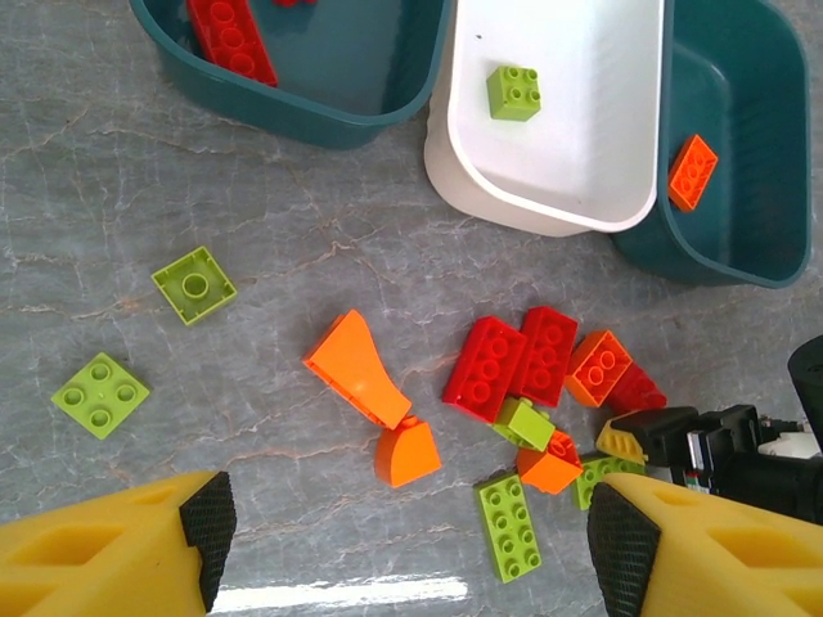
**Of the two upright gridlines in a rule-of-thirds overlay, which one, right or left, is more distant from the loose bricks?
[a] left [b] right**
[a]

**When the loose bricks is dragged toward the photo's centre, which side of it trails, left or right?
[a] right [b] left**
[a]

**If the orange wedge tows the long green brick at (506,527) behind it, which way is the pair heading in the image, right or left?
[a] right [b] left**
[b]

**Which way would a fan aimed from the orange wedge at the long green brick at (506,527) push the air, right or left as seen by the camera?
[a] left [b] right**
[b]

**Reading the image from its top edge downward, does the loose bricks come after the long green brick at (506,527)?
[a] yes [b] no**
[b]

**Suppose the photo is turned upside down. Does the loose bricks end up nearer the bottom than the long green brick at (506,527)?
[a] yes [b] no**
[a]

